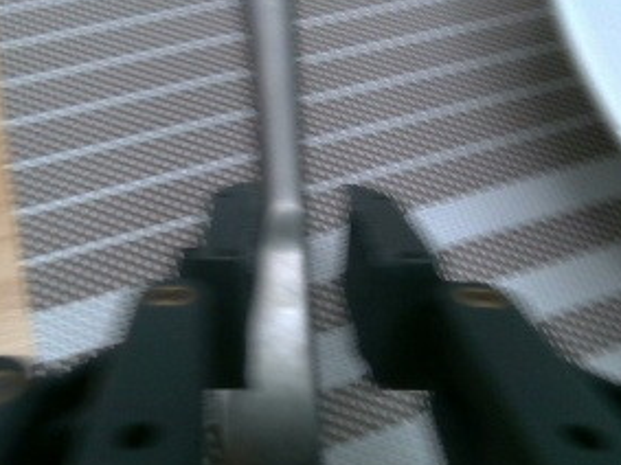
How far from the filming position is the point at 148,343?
0.062 metres

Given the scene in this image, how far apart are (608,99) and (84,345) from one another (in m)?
0.117

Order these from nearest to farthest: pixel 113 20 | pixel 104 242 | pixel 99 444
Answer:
pixel 99 444 < pixel 104 242 < pixel 113 20

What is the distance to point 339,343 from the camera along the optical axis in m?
0.101

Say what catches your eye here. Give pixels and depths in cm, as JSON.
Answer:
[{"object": "slim silver metal utensil handle", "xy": [275, 189], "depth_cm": 11.1}]

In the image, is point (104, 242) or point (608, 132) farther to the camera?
point (608, 132)

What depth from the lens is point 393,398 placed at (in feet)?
0.345

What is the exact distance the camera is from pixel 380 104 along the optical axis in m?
0.132

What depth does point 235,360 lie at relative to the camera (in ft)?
0.259

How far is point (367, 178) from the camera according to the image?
0.123m

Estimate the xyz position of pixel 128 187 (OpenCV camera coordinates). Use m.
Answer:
(-0.045, -0.011, 0.113)

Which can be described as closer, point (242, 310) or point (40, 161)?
point (242, 310)

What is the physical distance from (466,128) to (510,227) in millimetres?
29

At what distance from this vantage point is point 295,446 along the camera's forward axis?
0.085 metres

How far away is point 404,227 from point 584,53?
5.2 centimetres

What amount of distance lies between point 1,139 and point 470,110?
12.4cm

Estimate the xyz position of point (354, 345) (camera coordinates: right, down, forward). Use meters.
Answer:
(0.009, 0.023, 0.097)

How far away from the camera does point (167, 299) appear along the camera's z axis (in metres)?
0.071
